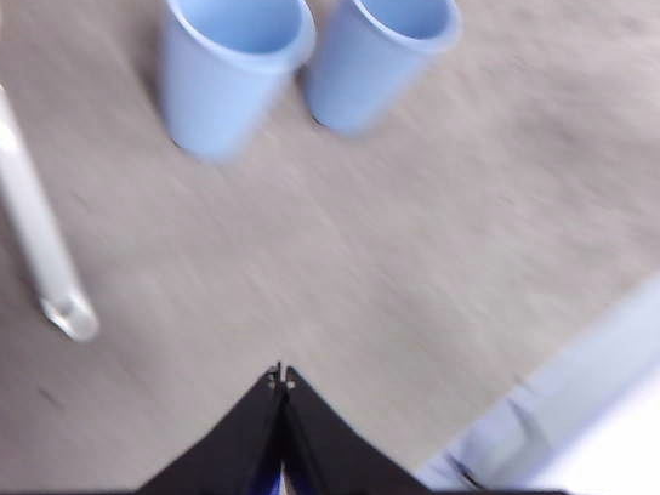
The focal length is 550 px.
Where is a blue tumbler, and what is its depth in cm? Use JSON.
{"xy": [346, 92], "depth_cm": 39.7}
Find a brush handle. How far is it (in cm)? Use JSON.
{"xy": [66, 305], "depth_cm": 31.4}
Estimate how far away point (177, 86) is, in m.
0.334
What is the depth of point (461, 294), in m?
0.423
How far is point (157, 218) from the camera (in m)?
0.362
